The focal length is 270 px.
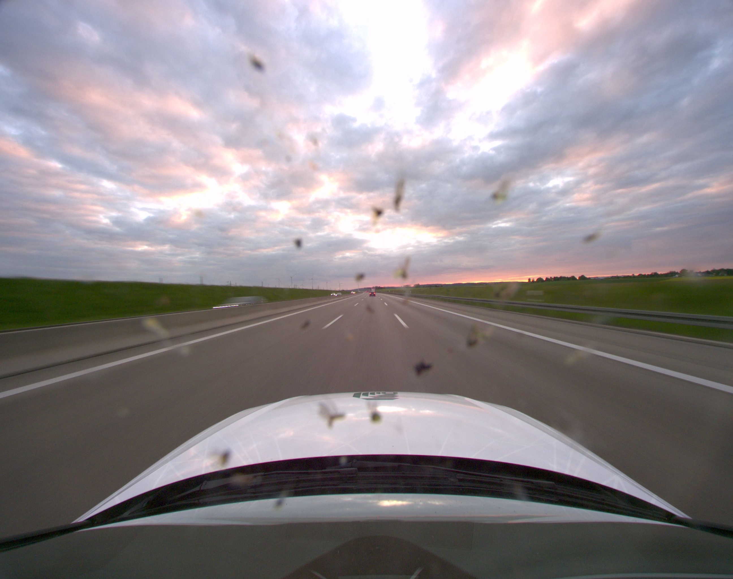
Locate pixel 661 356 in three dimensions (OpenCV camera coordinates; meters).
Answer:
(6.30, 1.47, 5.97)

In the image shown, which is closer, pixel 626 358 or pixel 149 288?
pixel 626 358

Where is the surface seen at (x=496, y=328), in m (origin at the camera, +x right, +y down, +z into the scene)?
(4.84, 1.57, 10.62)

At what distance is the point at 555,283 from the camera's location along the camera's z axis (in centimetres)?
1817

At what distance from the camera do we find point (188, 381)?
488 centimetres

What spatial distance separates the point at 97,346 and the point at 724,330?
17.5 meters

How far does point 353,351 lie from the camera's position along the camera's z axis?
7.06 metres

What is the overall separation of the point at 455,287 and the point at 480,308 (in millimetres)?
21532

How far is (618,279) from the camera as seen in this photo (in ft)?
47.3

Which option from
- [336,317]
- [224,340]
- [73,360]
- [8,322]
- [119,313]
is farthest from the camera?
[119,313]

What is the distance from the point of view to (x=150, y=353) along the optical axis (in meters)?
7.22

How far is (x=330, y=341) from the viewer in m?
8.49

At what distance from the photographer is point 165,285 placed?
43949 mm

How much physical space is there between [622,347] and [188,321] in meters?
13.8

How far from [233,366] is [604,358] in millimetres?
7972

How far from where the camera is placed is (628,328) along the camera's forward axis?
9492 millimetres

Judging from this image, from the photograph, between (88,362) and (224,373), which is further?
(88,362)

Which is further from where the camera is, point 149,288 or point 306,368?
point 149,288

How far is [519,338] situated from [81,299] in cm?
4014

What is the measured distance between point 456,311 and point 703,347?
13.2 metres

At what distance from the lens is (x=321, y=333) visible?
10204mm

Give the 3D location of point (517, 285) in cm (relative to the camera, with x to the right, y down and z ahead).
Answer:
(1335, -19, 2501)

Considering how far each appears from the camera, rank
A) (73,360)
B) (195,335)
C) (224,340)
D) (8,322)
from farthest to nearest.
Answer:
(8,322) → (195,335) → (224,340) → (73,360)
